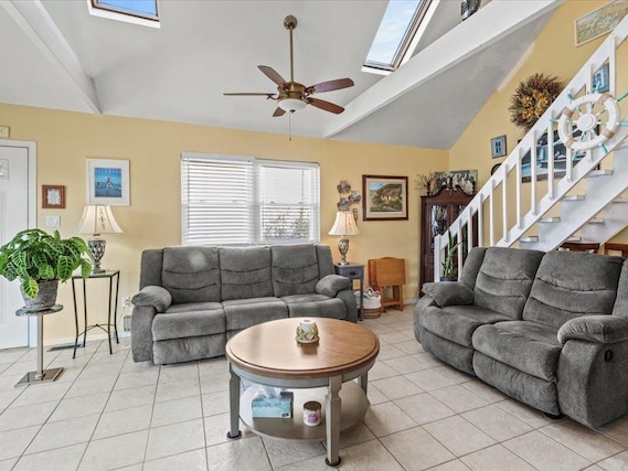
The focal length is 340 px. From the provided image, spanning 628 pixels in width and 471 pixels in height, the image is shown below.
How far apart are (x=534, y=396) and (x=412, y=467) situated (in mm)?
999

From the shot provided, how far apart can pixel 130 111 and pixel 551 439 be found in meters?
4.75

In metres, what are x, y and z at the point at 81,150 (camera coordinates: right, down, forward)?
(-2.54, -0.93, 3.75)

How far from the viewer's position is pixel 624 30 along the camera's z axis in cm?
257

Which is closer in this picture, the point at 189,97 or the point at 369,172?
the point at 189,97

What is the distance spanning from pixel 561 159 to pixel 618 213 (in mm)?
972

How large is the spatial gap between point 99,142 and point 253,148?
1.72 metres

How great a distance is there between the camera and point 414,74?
3.40 meters

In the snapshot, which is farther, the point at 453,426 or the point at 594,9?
the point at 594,9

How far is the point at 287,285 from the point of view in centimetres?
404

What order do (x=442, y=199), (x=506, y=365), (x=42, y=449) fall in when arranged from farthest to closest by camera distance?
1. (x=442, y=199)
2. (x=506, y=365)
3. (x=42, y=449)

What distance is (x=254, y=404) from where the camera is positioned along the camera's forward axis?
6.73 ft

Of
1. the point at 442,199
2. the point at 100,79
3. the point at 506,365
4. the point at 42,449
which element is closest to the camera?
the point at 42,449

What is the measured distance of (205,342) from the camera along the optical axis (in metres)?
3.14

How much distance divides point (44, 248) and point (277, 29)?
287 centimetres

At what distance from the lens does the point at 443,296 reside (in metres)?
3.13

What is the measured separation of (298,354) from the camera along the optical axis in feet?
6.54

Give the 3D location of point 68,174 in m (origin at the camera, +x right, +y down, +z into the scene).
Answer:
(-2.64, -0.65, 3.71)

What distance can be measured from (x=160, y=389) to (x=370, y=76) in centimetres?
389

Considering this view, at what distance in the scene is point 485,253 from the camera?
11.1ft

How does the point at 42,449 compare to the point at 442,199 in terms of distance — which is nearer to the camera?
the point at 42,449

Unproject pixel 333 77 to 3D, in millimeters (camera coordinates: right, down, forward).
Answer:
(239, -1871, 3995)

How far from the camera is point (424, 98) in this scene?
14.9 feet
